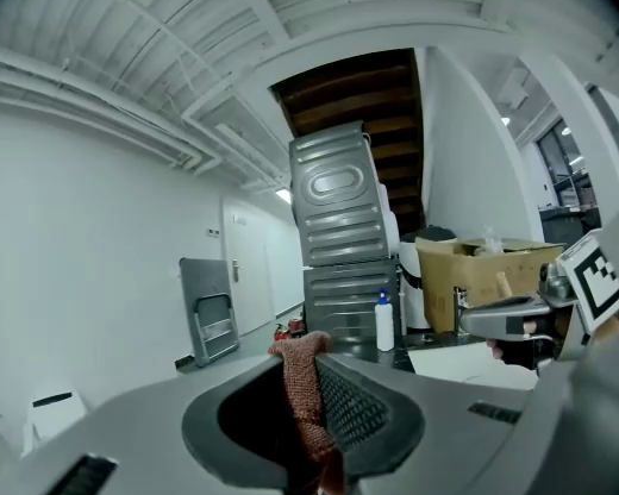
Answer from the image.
[request] Would you say the spot at (x=383, y=342) lies more than 1 m from where the camera is? (Y/N)
[reply] N
[request] which is deeper the spot at (x=423, y=324) or the spot at (x=239, y=175)
Reply in plain English.
[reply] The spot at (x=239, y=175) is the more distant one.
[request] How far back from the lens is the spot at (x=155, y=273)? Reply in plain English.
[reply] I'd say 1.37 m.
[request] Give the 3D distance separating the spot at (x=163, y=279) and the spot at (x=239, y=175). Reply in plain English.
[reply] The distance is about 1.97 m.
[request] Quick one: depth of the spot at (x=186, y=295)? Reply in plain English.
[reply] About 1.47 m.
[request] Along the viewing direction, how far away is the spot at (x=163, y=279)? Reply in plain English.
[reply] About 1.44 m from the camera.
[request] From where this photo was taken, how far away is the spot at (x=155, y=181)? Reply in plain English.
[reply] Depth: 1.49 m.
